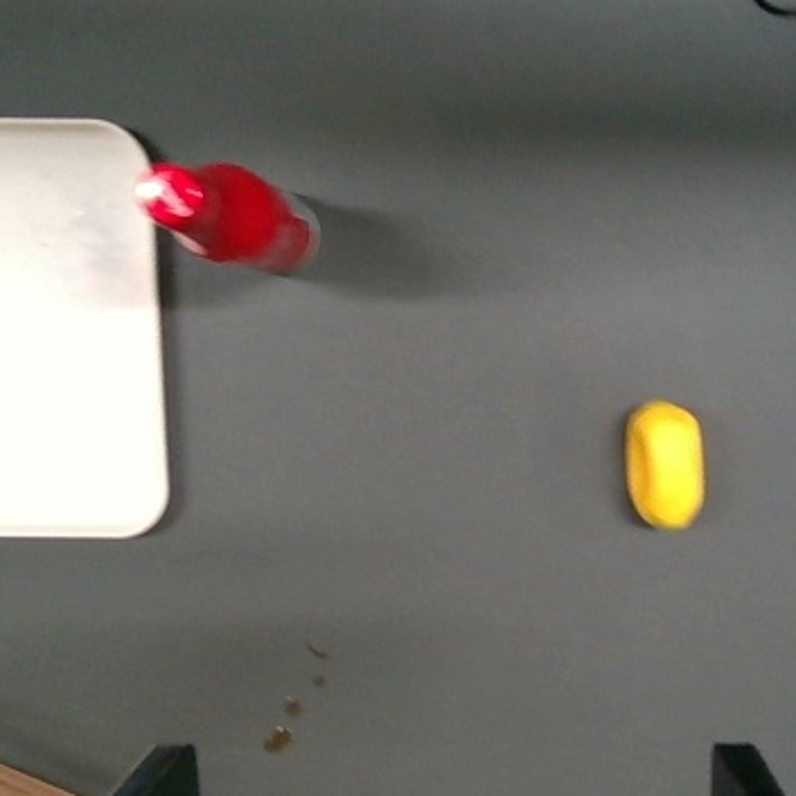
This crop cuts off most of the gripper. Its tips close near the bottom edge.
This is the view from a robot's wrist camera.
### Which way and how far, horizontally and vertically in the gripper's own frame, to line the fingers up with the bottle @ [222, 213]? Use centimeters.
left: 12.2 cm, then up: 13.7 cm

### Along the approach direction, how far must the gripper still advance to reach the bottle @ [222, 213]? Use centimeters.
around 27.2 cm

